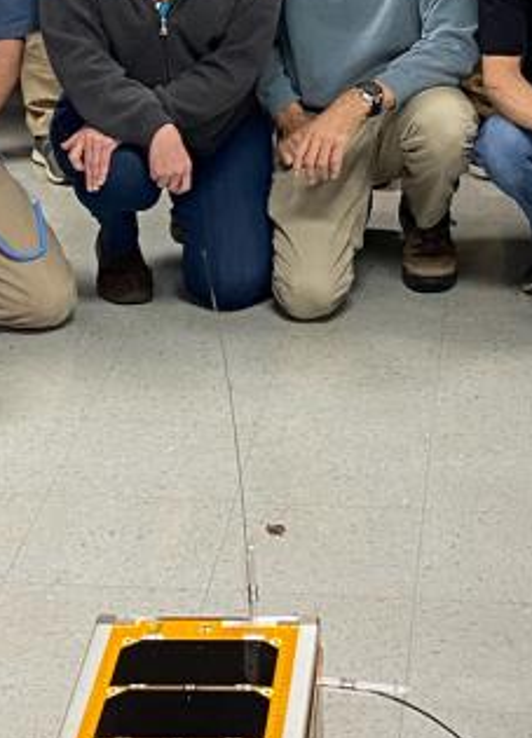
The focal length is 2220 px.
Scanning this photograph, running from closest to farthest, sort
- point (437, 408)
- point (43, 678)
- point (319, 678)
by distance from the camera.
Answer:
point (319, 678)
point (43, 678)
point (437, 408)

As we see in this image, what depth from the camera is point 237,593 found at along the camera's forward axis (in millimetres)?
3253

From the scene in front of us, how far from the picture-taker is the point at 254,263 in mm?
4500

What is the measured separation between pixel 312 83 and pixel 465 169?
358 mm

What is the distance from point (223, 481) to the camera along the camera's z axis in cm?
368

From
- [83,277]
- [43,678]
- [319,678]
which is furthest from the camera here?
[83,277]

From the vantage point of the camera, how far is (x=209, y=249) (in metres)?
4.48

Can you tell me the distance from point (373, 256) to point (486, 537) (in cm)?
142

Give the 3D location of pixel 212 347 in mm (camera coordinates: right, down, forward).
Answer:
(-104, -41, 4301)

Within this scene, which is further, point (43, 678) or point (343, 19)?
point (343, 19)

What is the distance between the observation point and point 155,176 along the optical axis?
4345 millimetres

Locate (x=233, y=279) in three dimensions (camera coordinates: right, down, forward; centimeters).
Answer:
(-7, -18, 449)

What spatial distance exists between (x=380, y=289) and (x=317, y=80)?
46 centimetres

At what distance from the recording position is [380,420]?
3.93 meters

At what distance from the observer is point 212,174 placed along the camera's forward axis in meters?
4.49

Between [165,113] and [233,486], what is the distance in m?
0.97

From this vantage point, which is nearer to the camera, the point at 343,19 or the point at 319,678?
the point at 319,678

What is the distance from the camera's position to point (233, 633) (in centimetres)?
149

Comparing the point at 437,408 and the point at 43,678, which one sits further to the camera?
the point at 437,408

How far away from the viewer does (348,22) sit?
14.8 feet

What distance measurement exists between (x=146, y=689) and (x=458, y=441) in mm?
2436

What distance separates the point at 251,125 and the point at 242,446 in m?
0.95

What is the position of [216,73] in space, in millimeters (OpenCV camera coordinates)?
(-97, -580, 4337)
